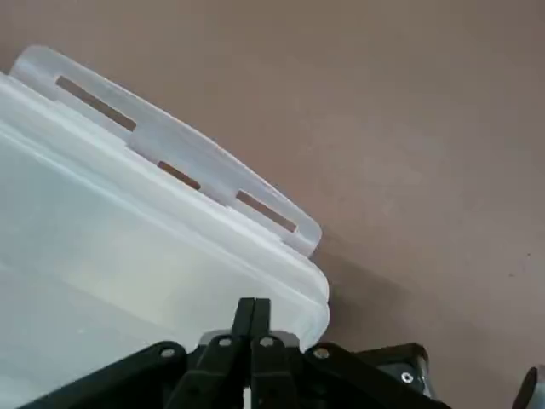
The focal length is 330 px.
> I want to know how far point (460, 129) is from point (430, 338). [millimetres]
219 mm
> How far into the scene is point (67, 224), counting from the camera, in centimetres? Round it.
21 cm
